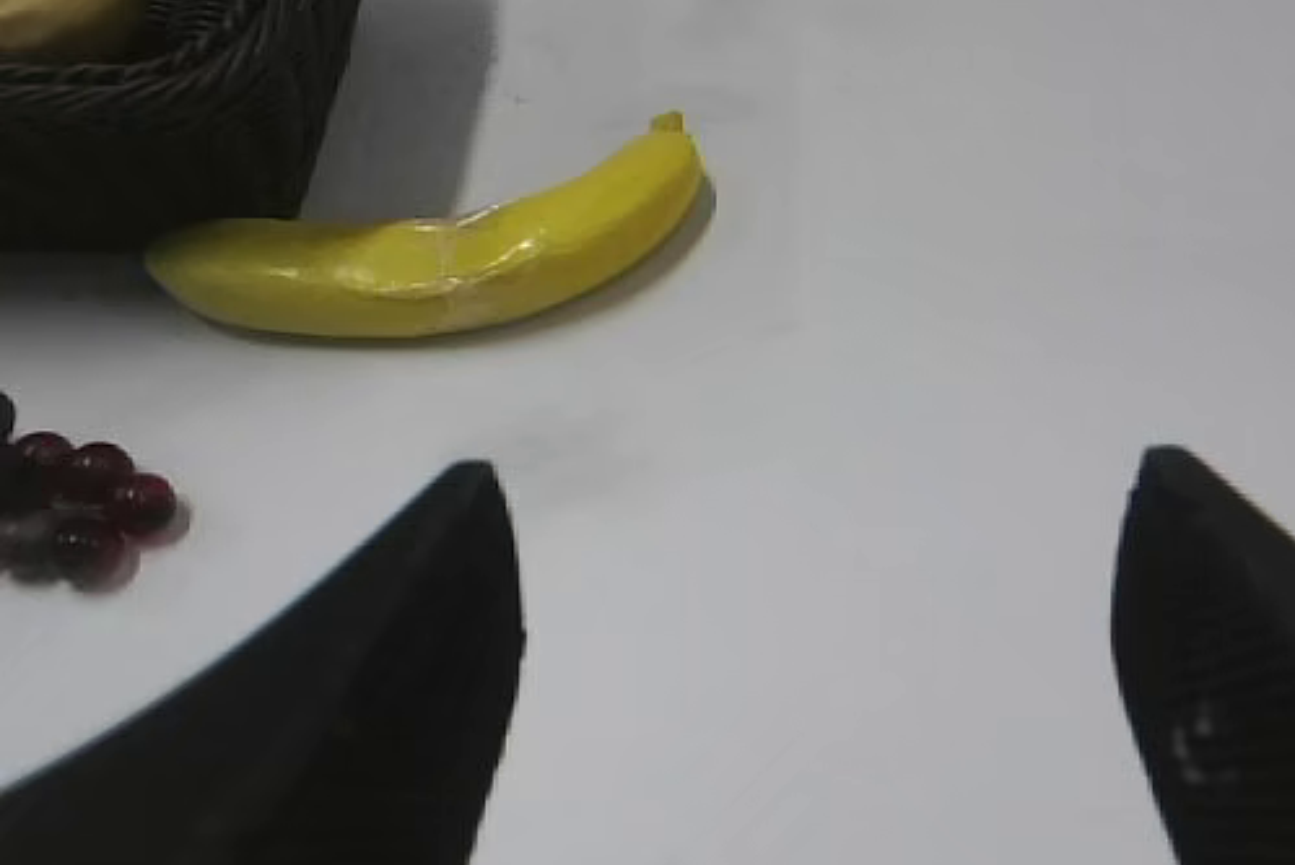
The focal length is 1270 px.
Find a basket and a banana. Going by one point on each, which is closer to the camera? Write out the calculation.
Basket: pixel (206, 81), depth: about 35.8 cm
Banana: pixel (442, 253), depth: about 40.0 cm
Compare the depths: 35.8 < 40.0
Answer: basket
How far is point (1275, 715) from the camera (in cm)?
8.5
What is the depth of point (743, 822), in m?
0.322
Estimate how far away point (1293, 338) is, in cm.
41.3
